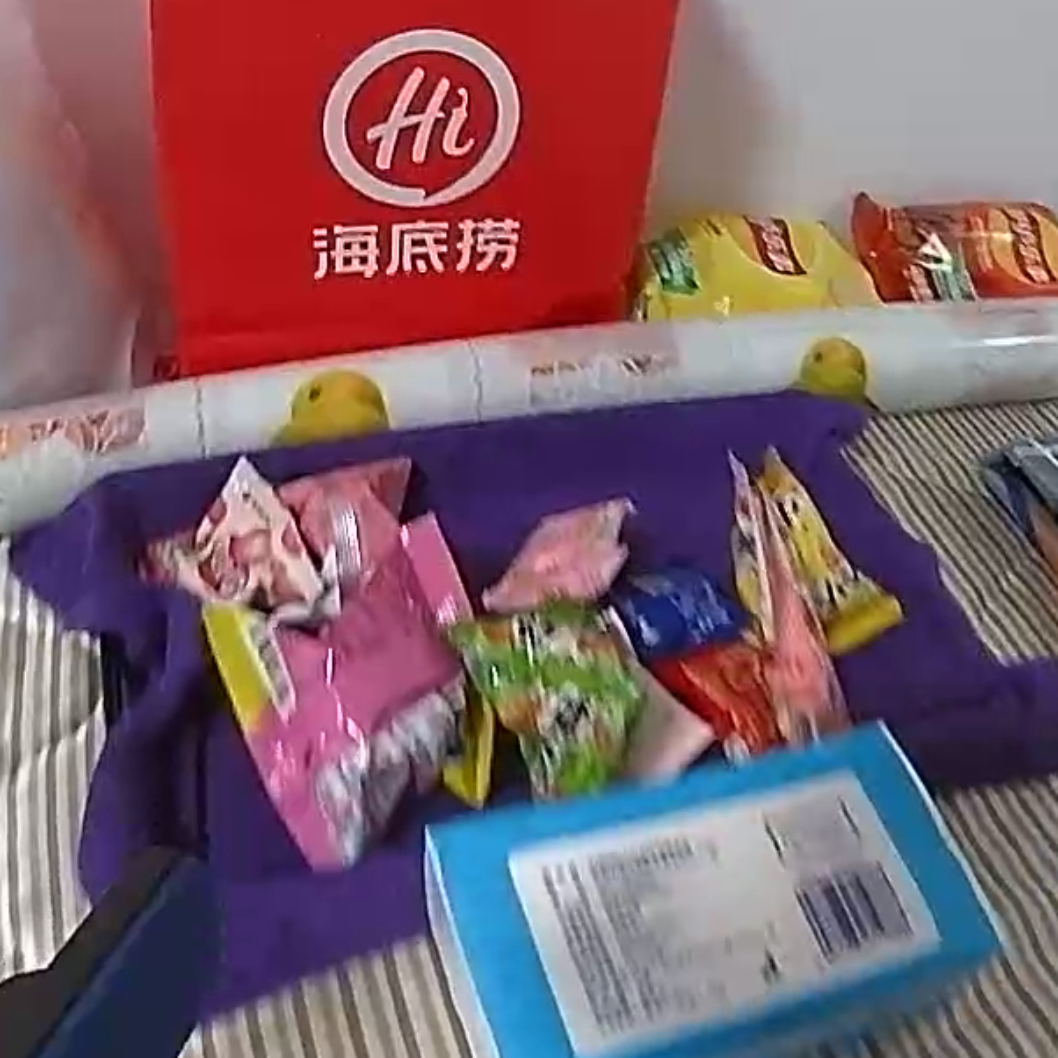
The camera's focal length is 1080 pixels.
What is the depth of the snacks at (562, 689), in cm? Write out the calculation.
Physical size ≈ 5.3 cm
Endpoints: (495, 729), (629, 651)
Apparent size = √((629 - 495)² + (729 - 651)²) = 155 px
Distance = focal length × physical size / apparent size = 1080 × 5.3 / 155 = 36.9 cm
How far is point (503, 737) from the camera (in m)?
0.369
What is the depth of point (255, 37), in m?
0.373
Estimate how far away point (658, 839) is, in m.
0.308
